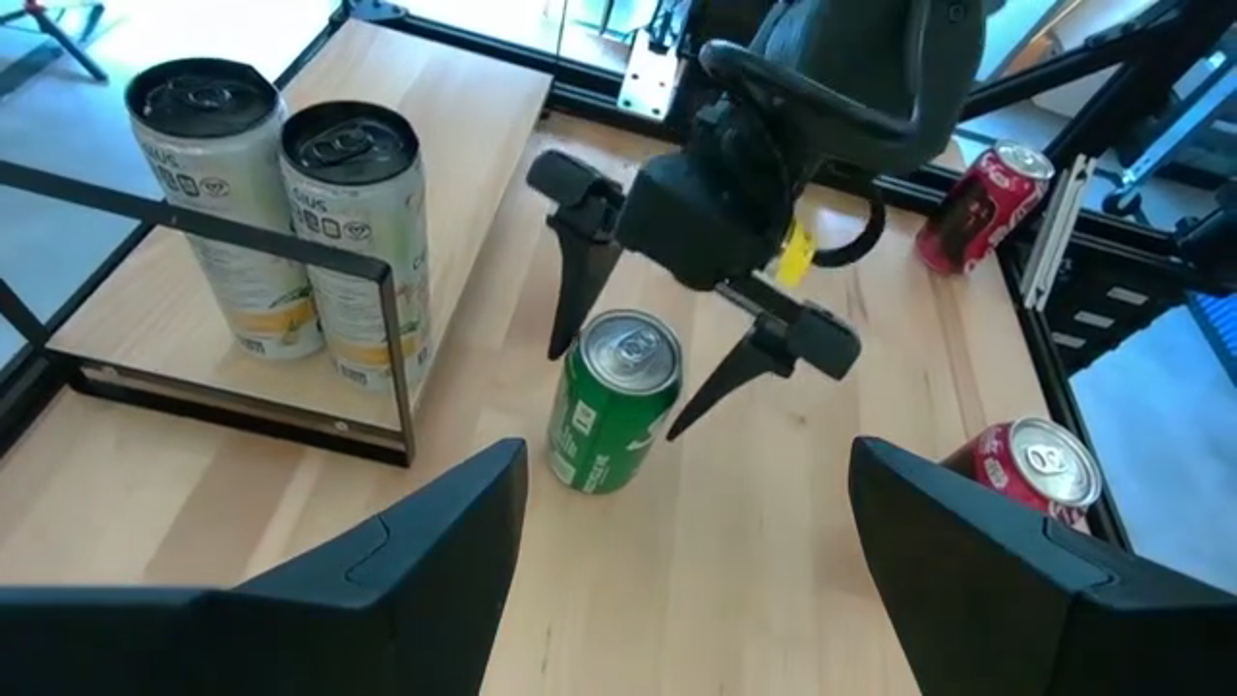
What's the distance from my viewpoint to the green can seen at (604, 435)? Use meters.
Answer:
0.337 m
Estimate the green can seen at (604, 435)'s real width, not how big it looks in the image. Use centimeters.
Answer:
5.8 cm
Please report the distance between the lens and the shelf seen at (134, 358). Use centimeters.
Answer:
34.4 cm
